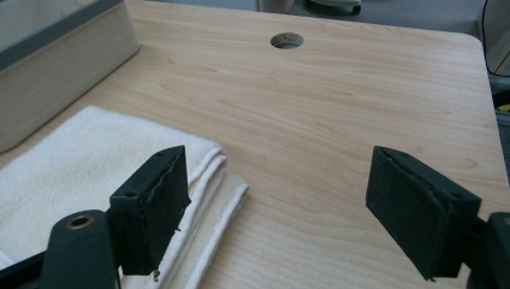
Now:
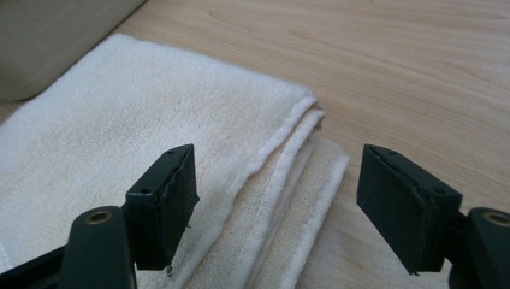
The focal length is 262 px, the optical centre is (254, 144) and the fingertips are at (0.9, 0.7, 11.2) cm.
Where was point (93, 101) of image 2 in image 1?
[73, 153]
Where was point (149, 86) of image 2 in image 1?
[114, 142]
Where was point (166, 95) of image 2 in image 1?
[126, 148]
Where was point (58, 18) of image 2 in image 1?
[37, 90]
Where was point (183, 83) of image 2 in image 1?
[138, 140]
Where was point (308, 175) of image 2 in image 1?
[218, 195]
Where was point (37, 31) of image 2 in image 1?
[19, 100]
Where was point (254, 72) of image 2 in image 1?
[185, 133]
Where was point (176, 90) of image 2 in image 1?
[133, 145]
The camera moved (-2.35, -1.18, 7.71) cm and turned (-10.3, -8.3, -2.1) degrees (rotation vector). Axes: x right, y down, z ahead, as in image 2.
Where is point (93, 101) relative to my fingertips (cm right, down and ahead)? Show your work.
Match in image 1: (73, 153)
Lens distortion: small
Without the rotation = (73, 153) rotated by (10.3, 8.3, 2.1) degrees = (123, 101)
Shift in x = 123 - 93 = 30 px
Pixels from centre = 123 - 254 = -131 px
Depth = (focal length * move right - pixels from centre * move ahead) / shift = (262 * (-2.35) - (-131) * 7.71) / 30 = (-615.7 - (-1010.01)) / 30 = 394.31 / 30 = 13.1 cm
Right of the camera = (x - centre x) * depth / focal length = (93 - 254) * 13.1 / 262 = -8.0 cm
Down from the camera = (y - centre y) * depth / focal length = (101 - 144) * 13.1 / 262 = -2.1 cm
From the fingertips = (right, down, depth) - fingertips = (-8.0, -2.1, 13.1) - (0.9, 0.7, 11.2) = (-8.9, -2.8, 1.9) cm
Would the fingertips close on that exact spot? no
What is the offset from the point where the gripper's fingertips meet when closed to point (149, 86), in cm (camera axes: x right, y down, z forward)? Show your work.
Match in image 1: (114, 142)
Lens distortion: small, but the shift is too small to rely on once the turn is undone
Depth ~ 13.4 cm
Right of the camera = (x - centre x) * depth / focal length = (149 - 254) * 13.4 / 262 = -5.4 cm
Down from the camera = (y - centre y) * depth / focal length = (86 - 144) * 13.4 / 262 = -3.0 cm
From the fingertips = (right, down, depth) - fingertips = (-5.4, -3.0, 13.4) - (0.9, 0.7, 11.2) = (-6.3, -3.7, 2.2) cm
Would the fingertips close on that exact spot? no
